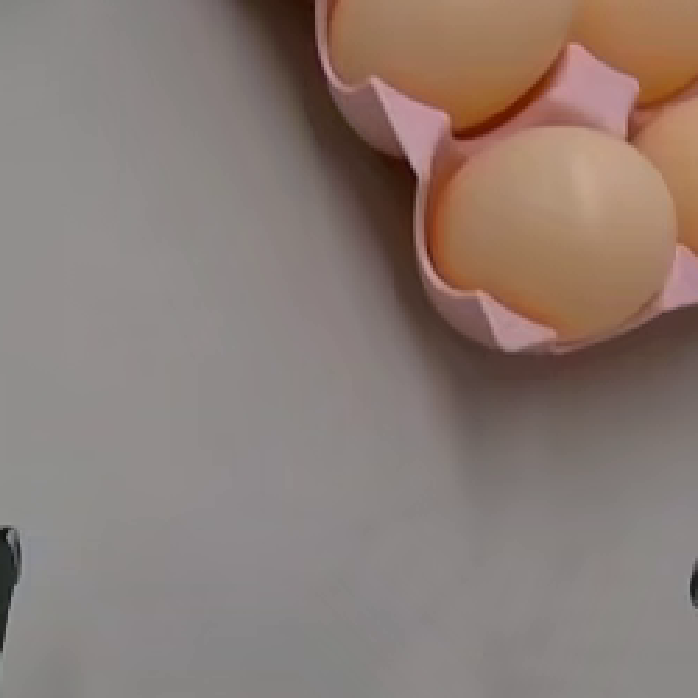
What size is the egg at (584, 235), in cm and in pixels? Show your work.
Actual size ≈ 4.0 cm
Endpoints: (456, 176), (667, 273)
Apparent size = √((667 − 456)² + (273 − 176)²) = 232 px
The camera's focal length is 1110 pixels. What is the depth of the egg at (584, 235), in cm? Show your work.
Depth = focal length × actual size ÷ apparent size = 1110 × 4.0 ÷ 232 = 19.1 cm
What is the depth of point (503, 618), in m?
0.19
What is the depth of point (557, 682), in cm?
18.6
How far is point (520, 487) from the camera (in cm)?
20.4
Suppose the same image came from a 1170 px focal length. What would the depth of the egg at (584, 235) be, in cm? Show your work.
Depth = focal length × actual size ÷ apparent size = 1170 × 4.0 ÷ 232 = 20.2 cm
